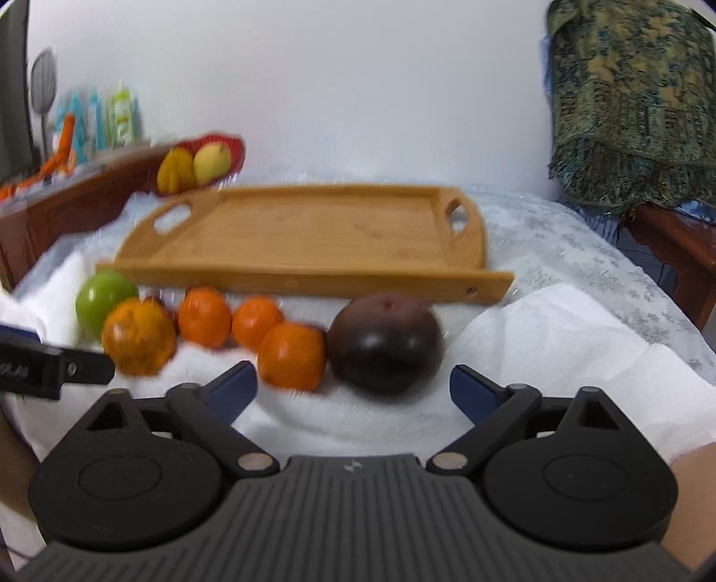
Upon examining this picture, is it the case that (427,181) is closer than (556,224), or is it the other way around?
(556,224)

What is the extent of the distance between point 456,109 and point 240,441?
78.7cm

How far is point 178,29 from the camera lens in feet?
2.023

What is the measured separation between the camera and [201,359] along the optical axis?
0.180 metres

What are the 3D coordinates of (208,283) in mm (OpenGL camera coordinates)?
(-119, 2, -253)

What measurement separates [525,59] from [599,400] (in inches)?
32.13

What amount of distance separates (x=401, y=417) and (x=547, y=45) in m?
0.819

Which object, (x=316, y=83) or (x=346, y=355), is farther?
(x=316, y=83)

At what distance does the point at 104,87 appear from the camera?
704 mm

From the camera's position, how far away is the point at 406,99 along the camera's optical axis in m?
0.672

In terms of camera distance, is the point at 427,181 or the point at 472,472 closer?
the point at 472,472

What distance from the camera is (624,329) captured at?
19.7 cm

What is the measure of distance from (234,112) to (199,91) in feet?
0.432

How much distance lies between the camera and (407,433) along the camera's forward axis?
5.58 inches

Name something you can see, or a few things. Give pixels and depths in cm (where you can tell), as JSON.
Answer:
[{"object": "patterned cloth", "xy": [627, 103]}, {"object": "lacy white cover", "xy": [560, 242], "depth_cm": 33.6}, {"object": "dark purple fruit", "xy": [385, 343], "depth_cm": 15.8}]

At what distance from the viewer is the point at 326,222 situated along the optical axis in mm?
366

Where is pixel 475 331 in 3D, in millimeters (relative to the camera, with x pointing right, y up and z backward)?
(73, -28, -191)

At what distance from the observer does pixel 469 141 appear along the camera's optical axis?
69.6 centimetres
